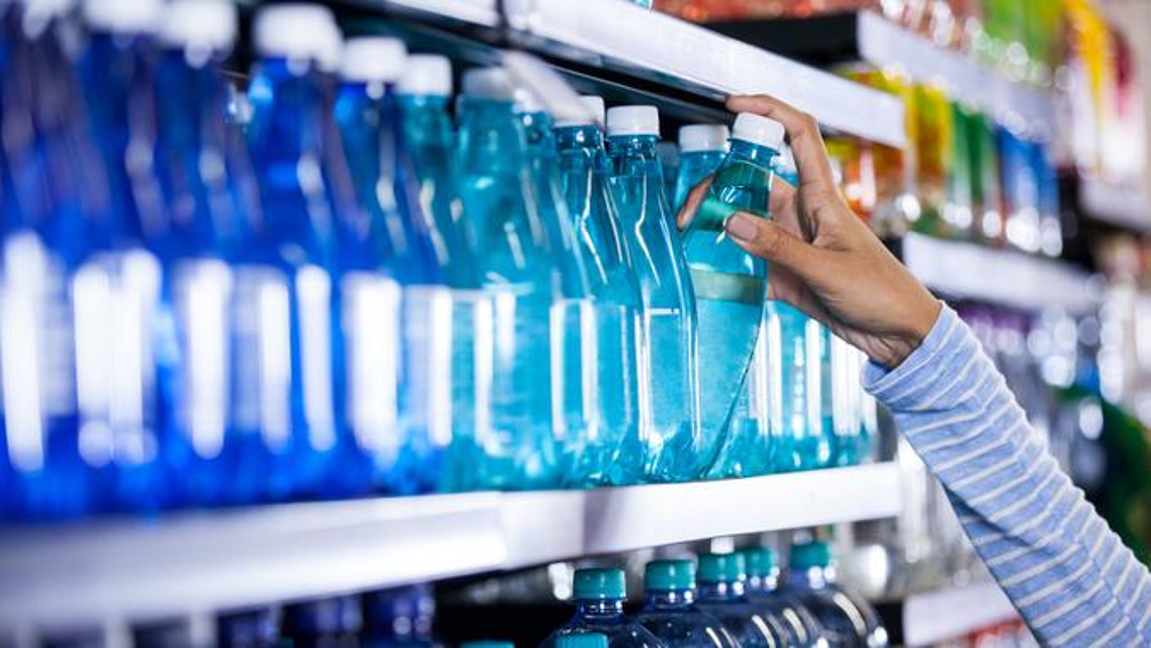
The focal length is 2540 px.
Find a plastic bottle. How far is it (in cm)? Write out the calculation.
Location: (381, 280)
Edges: (367, 38), (408, 491)
Size in pixels = sqrt((408 - 367)**2 + (491 - 38)**2) = 455 px
True size ~ 22.7 cm
Distance from the camera = focal length * true size / size in pixels = 2540 * 22.7 / 455 = 126.7 cm
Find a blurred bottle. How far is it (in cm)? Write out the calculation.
Location: (508, 290)
Edges: (491, 69), (526, 488)
Size in pixels = sqrt((526 - 491)**2 + (488 - 69)**2) = 420 px
True size ~ 22.3 cm
Distance from the camera = focal length * true size / size in pixels = 2540 * 22.3 / 420 = 134.9 cm
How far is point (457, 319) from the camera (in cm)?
129.3
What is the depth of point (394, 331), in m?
1.247
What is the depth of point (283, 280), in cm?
119.8
